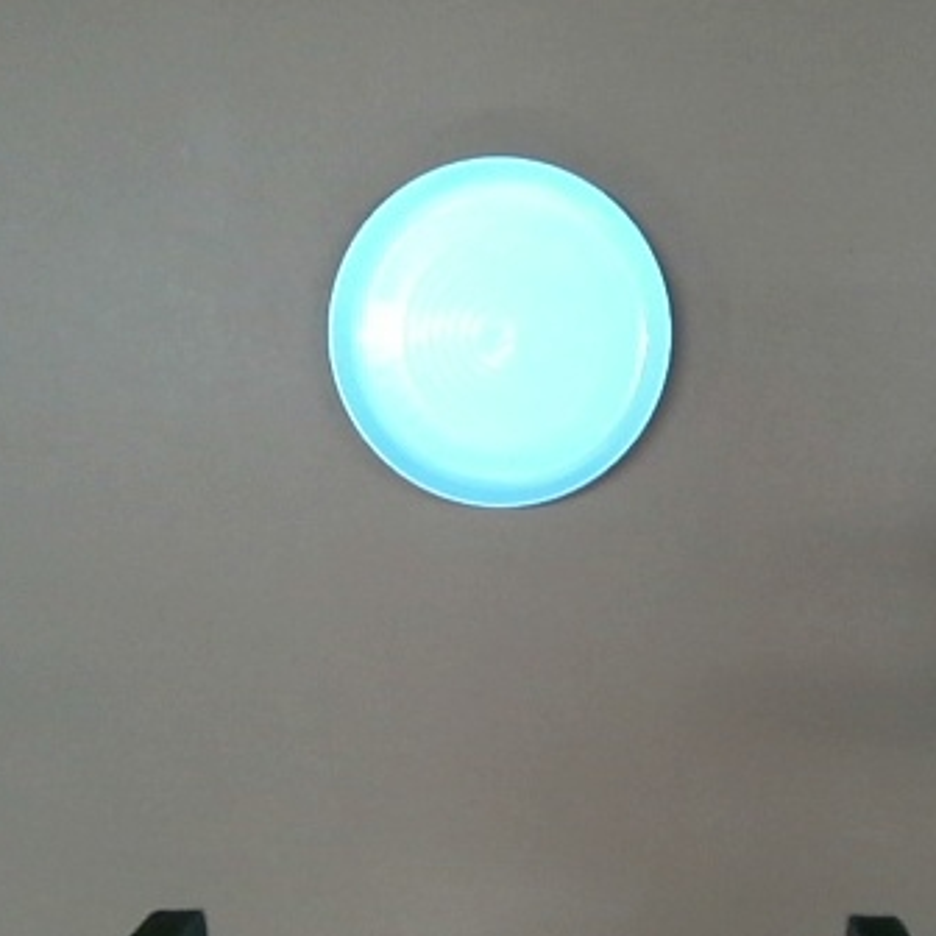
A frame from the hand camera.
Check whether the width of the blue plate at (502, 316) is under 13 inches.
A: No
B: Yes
B: Yes
